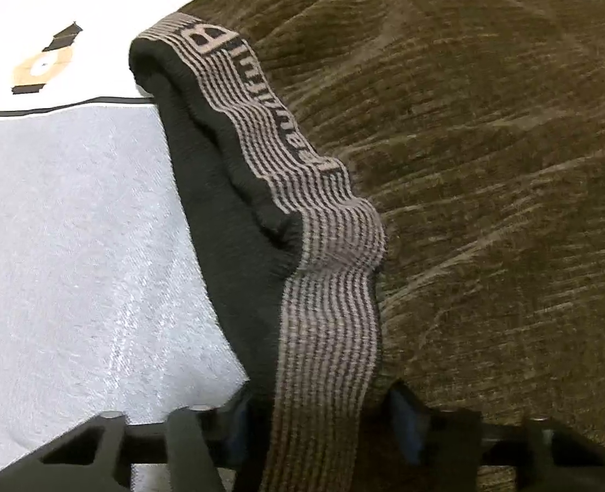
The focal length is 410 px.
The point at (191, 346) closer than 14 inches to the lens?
yes

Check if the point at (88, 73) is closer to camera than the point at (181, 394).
no

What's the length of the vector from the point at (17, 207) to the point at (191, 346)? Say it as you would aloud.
six inches

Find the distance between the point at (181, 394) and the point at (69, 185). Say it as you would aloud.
five inches

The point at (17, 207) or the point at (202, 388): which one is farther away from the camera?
the point at (17, 207)

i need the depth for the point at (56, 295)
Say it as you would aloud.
seven inches

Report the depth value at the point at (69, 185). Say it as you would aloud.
eight inches

